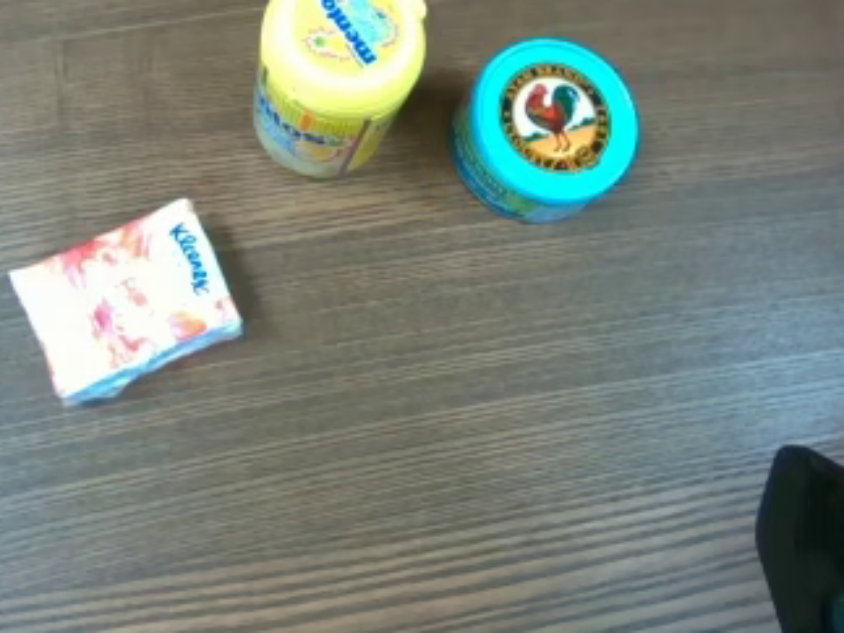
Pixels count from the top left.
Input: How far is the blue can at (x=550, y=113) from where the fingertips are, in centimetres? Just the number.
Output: 28.2
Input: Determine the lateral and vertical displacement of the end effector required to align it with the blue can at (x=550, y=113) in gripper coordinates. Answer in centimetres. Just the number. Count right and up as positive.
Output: [8.8, -5.3]
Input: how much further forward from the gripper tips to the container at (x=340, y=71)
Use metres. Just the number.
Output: 0.200
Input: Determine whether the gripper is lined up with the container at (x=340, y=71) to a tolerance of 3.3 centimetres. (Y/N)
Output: Y
